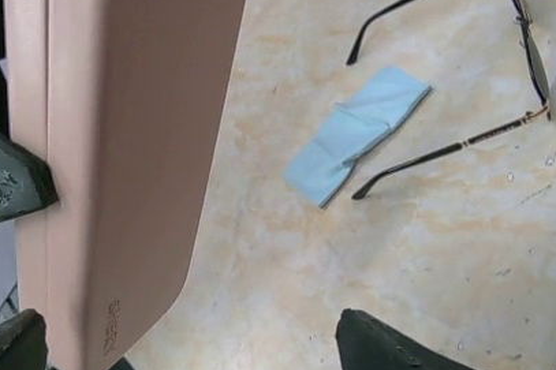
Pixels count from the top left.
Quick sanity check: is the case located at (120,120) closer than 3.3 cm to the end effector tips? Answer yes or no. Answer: no
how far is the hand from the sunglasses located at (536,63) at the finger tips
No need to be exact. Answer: Looks like 30 cm.
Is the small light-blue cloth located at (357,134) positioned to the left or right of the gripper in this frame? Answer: right
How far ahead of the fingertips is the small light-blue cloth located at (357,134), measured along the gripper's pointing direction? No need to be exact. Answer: That'd be 28 cm.
